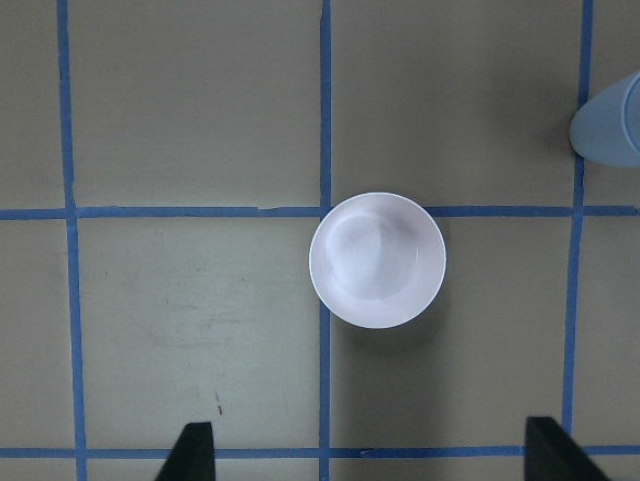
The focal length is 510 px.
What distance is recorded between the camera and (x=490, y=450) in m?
0.499

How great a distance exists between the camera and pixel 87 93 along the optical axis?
0.472 m

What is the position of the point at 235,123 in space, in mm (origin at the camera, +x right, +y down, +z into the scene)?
(-78, -108, 473)

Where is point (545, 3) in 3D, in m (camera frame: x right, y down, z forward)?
(0.206, -0.216, 0.462)

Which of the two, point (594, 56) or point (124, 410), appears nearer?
point (594, 56)

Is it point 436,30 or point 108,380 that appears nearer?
point 436,30

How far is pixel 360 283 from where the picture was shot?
48.2 centimetres

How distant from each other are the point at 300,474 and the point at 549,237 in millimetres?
334

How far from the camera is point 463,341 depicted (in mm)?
489

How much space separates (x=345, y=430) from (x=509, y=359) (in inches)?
6.86

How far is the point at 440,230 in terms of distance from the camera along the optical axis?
481 millimetres

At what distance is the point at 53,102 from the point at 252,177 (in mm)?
195

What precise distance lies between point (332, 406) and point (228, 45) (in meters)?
0.354

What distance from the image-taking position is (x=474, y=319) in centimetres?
48.7

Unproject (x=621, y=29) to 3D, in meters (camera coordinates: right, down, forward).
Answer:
(0.278, -0.194, 0.463)

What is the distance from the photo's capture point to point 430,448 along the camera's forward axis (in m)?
0.499

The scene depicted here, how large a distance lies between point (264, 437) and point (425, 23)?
420 millimetres

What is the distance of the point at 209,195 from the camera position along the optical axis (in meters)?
0.479

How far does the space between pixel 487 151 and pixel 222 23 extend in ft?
0.887

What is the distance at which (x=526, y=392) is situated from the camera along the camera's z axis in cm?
49.3

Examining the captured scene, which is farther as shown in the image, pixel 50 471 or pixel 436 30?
pixel 50 471
